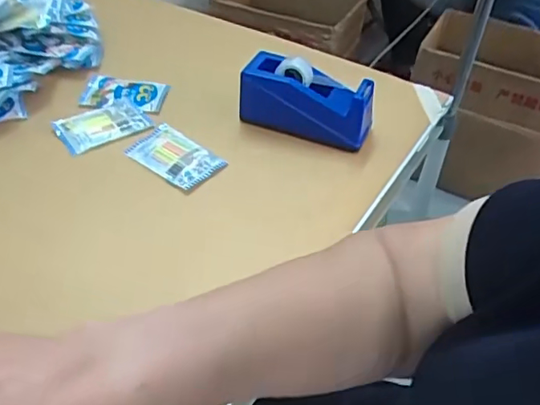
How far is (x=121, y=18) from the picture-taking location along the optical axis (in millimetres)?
962

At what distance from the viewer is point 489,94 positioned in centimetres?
131.2

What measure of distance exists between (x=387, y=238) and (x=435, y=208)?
1.11 meters

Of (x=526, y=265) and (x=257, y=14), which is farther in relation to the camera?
(x=257, y=14)

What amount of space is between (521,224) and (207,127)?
0.44 m

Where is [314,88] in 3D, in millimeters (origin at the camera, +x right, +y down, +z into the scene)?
(50, -129, 618)

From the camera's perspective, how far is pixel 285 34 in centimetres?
149.9

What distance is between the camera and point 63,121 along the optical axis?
62.8cm

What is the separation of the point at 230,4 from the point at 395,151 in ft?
2.63

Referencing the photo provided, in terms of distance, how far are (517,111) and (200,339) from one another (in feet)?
4.12

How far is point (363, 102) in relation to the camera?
0.59m

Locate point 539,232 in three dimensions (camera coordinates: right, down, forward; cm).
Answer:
(12.7, 1.4, 25.9)

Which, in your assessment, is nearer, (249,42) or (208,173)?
(208,173)

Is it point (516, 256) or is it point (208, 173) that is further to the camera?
point (208, 173)

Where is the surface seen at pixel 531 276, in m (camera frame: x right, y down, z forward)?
(0.122, 0.035, 0.257)

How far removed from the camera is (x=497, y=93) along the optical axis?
1.31 meters

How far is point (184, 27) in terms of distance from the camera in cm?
90.6

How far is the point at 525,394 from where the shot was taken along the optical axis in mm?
222

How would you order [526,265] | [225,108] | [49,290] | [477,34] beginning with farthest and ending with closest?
[477,34], [225,108], [49,290], [526,265]

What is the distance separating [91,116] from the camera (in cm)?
64.0

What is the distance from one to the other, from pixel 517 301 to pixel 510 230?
0.04 m

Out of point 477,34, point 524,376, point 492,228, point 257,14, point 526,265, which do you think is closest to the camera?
point 524,376

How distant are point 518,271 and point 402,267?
0.08 m
